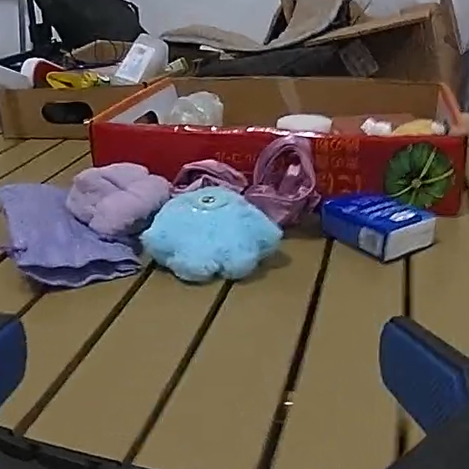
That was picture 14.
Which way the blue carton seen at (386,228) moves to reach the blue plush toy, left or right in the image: left.
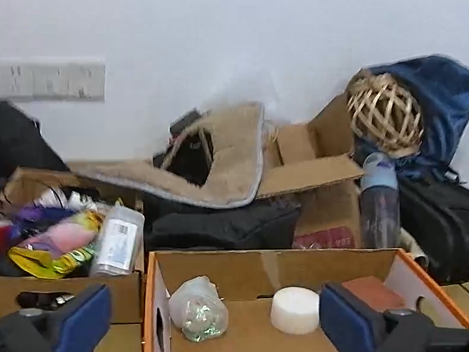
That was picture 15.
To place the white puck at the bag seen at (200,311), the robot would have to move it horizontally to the left in the image.
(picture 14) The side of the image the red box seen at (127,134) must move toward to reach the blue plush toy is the right.
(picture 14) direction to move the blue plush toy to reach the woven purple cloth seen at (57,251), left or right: left
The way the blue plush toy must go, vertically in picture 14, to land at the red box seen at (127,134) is up.
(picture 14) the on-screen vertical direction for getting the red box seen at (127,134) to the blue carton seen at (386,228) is down
